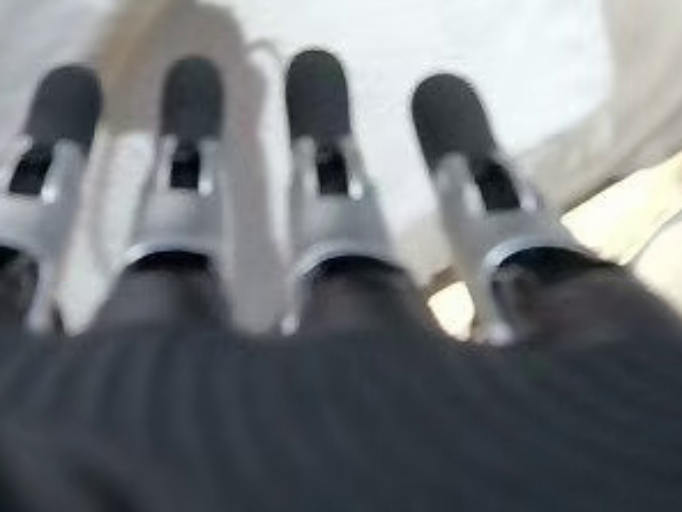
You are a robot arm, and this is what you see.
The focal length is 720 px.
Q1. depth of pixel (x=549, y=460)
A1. 0.061m

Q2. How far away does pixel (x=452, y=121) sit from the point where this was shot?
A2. 0.119m

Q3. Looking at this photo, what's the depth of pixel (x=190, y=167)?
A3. 0.105m

